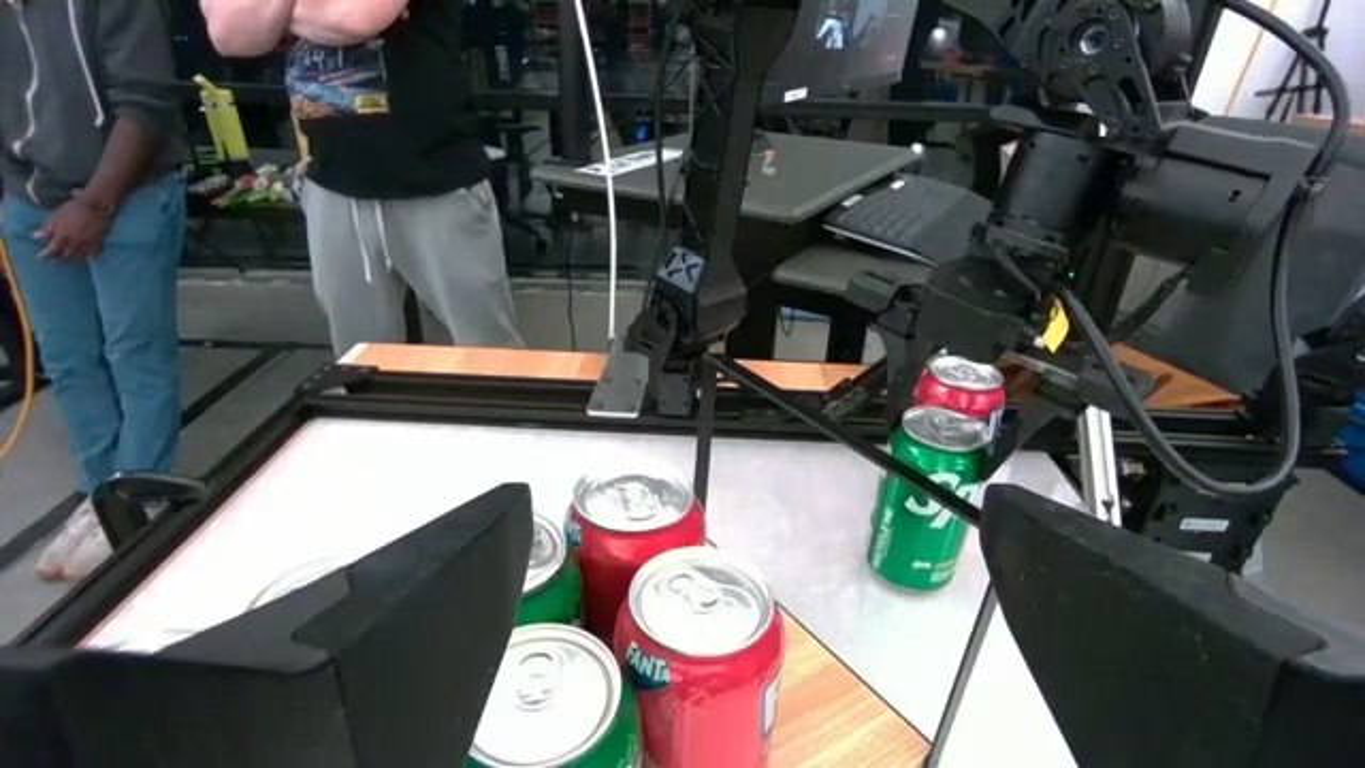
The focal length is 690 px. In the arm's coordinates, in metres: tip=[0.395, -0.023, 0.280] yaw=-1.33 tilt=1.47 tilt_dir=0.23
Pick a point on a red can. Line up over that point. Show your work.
Red can: pixel (962, 395)
Going straight down, the gripper lands: below the image
Error right in the image ≈ 0.176 m
Error up in the image ≈ 0.314 m
Image right, in the arm's axes = (cos(yaw), sin(yaw)) = (cos(-1.33), sin(-1.33)) = (0.238, -0.971)
Image up, in the arm's axes = (-sin(yaw), cos(yaw)) = (0.971, 0.238)
Move = error right * image right + error up * image up = 0.176 * (0.238, -0.971) + 0.314 * (0.971, 0.238) = (0.347, -0.096) m
Target = tip + move = (0.395, -0.023) + (0.347, -0.096) = (0.742, -0.119) m
Distance to move = sqrt(0.347^2 + (-0.096)^2) = 0.360 m
Lined up before the move (within 0.02 m)? 0.360 >= 0.02, so no
